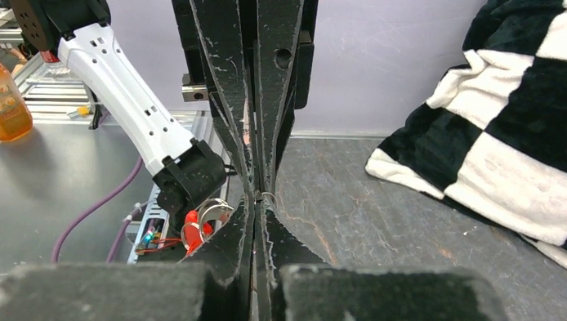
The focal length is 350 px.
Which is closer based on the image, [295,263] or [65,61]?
[295,263]

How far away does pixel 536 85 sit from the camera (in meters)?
0.494

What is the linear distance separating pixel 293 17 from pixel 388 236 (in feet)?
1.519

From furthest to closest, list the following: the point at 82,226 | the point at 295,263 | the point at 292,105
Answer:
the point at 82,226
the point at 292,105
the point at 295,263

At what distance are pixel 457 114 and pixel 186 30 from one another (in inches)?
21.00

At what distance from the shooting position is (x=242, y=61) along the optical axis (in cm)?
16.1

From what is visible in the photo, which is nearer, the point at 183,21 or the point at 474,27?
the point at 183,21

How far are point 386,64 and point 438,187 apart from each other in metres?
0.263

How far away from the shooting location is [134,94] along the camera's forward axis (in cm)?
42.2

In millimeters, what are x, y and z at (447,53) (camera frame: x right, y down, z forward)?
(314, -206, 700)

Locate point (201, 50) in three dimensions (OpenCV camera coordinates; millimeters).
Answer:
(-42, -56, 176)

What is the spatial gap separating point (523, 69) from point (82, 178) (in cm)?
70.9

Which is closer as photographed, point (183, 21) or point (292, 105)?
point (183, 21)

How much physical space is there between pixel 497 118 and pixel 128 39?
64.8 cm

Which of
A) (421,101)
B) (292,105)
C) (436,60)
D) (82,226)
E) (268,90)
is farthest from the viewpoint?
(421,101)

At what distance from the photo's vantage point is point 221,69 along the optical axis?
160 millimetres

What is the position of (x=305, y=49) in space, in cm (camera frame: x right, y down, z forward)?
(1.1, -6.0, 19.2)

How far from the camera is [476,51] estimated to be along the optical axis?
57.6 cm

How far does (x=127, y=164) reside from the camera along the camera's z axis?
63.6 cm

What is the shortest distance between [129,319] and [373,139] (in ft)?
2.395

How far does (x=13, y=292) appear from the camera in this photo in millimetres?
31

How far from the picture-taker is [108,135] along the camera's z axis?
694mm

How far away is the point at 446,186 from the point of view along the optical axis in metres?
0.602
